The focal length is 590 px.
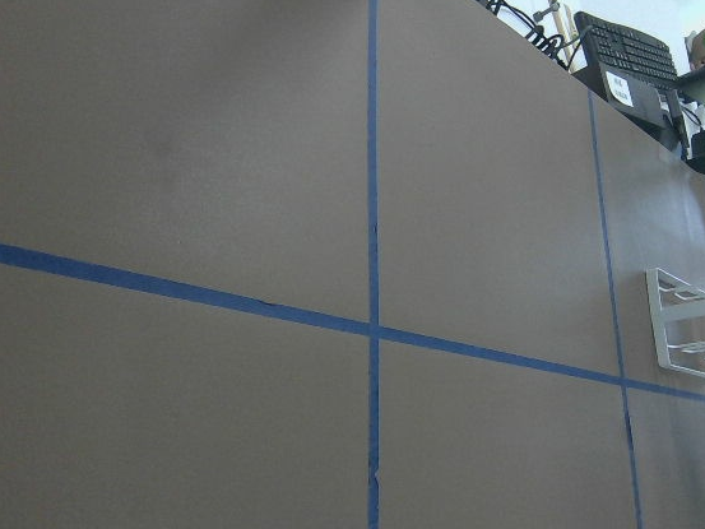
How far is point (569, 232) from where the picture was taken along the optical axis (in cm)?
68.8

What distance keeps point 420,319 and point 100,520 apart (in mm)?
277

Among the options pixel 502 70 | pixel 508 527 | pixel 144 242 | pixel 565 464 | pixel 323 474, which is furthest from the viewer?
pixel 502 70

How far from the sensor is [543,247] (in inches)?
25.23

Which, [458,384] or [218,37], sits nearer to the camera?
[218,37]

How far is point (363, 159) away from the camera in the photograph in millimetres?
484

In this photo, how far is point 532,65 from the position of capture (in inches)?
28.47

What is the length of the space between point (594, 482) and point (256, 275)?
42.9cm

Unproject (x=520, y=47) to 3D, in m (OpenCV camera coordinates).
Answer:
(0.201, -0.259, 0.716)

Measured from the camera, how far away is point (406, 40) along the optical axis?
562mm

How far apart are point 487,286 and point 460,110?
18.0 centimetres

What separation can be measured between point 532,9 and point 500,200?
54.7 cm

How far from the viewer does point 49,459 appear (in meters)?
0.283

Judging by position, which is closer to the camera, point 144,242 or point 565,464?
point 144,242

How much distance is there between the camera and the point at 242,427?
0.355 m

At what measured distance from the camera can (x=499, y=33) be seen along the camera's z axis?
2.256ft

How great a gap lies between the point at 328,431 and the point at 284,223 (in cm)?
14.5

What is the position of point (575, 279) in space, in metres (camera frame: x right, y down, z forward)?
(0.251, 0.017, 0.671)

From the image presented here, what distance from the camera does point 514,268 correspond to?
1.948ft

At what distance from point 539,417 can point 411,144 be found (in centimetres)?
28.3

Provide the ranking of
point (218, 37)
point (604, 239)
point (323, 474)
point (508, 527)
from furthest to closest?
point (604, 239)
point (508, 527)
point (218, 37)
point (323, 474)

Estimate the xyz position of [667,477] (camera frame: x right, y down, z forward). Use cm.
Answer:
(37.7, 25.5, 70.9)

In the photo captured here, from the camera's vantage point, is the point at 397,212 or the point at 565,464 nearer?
the point at 397,212
